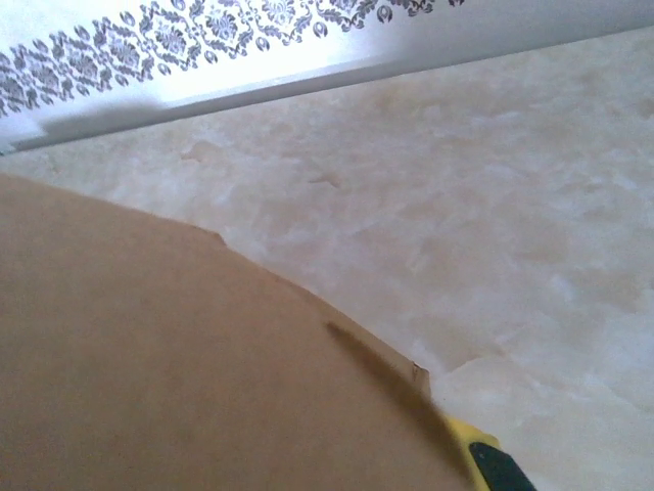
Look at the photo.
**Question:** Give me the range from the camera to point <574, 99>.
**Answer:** Approximately 28.8 centimetres

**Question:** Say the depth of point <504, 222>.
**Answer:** Approximately 25.8 centimetres

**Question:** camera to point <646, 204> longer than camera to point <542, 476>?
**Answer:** Yes

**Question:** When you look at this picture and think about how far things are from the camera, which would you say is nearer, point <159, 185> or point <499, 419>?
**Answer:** Point <499, 419>

